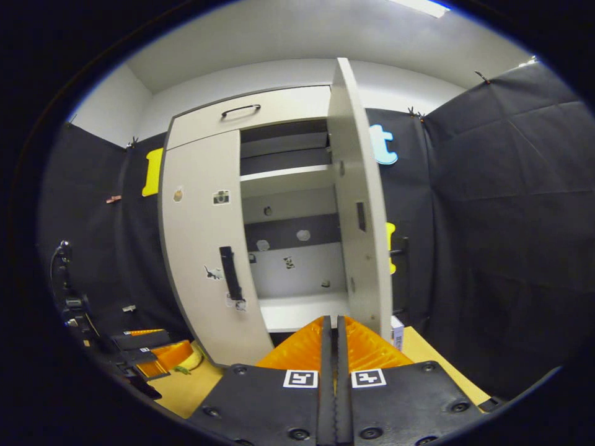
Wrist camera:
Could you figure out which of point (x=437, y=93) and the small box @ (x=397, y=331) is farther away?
I'd go with point (x=437, y=93).
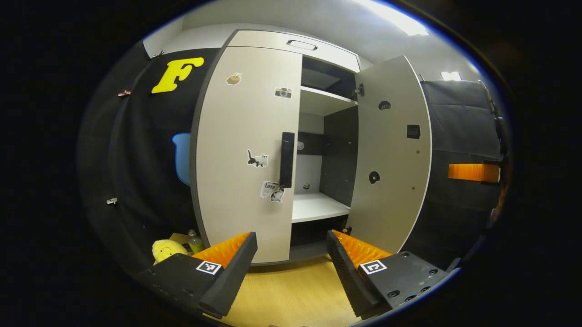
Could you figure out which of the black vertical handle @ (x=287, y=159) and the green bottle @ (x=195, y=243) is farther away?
I'd go with the green bottle.
